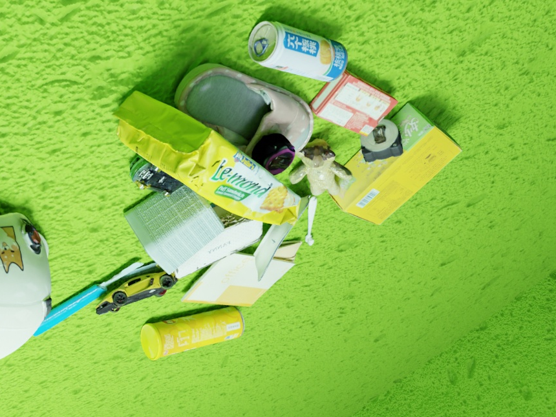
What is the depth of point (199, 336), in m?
1.169
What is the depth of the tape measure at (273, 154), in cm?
80.6
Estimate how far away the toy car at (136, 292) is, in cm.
100.2
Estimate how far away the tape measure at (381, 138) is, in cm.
98.7
